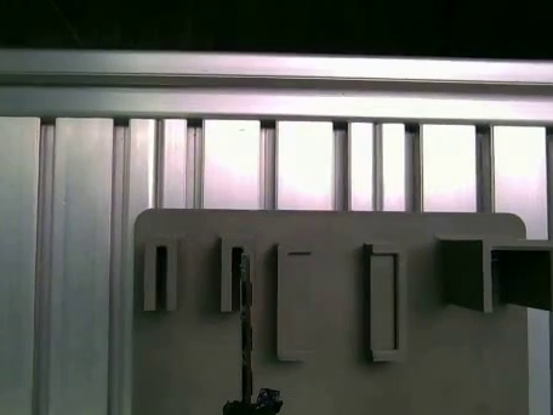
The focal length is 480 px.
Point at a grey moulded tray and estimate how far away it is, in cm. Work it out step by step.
Position in the image: (389, 316)
Edge pixels: (133, 354), (526, 359)
Size in the image = √((526 - 133)² + (359 - 354)²) = 393 px
True size ≈ 20.7 cm
Depth = focal length × true size / size in the image = 480 × 20.7 / 393 = 25.3 cm
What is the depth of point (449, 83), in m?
0.263
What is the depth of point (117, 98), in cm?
25.9
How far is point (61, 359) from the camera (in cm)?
25.1
